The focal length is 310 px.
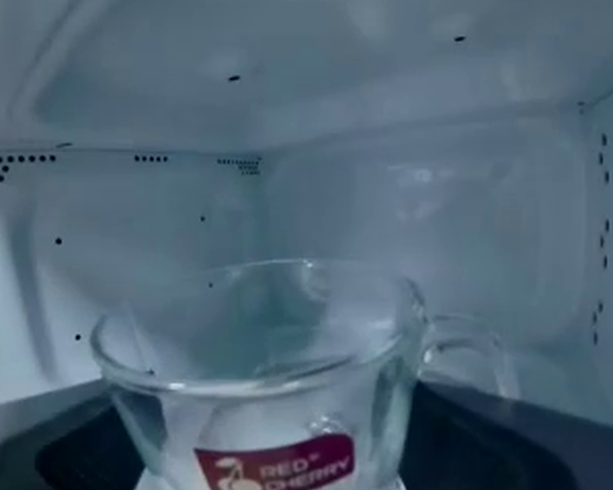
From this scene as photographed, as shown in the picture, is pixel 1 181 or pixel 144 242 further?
pixel 144 242

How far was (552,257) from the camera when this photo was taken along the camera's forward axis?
0.636 ft

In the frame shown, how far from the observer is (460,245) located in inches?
9.07

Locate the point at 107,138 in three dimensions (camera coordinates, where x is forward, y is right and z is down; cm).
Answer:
(15.0, -11.4, -6.2)

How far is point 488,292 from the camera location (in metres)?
0.23

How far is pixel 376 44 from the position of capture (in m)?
0.12

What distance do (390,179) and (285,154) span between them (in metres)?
0.10

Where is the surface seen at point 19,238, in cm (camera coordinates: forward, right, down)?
(12.9, -15.8, -0.2)

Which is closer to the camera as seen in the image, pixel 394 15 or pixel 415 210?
pixel 394 15

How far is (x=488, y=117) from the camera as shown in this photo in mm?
192

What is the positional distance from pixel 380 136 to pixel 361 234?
85 millimetres

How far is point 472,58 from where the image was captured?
0.14 metres

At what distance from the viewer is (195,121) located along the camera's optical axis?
17.8 cm

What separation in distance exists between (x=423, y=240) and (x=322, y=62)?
16.1cm

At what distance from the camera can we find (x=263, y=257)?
32.3 centimetres

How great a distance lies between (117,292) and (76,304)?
0.103 feet

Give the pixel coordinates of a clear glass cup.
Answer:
(271, 413)

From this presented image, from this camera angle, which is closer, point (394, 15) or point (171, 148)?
point (394, 15)
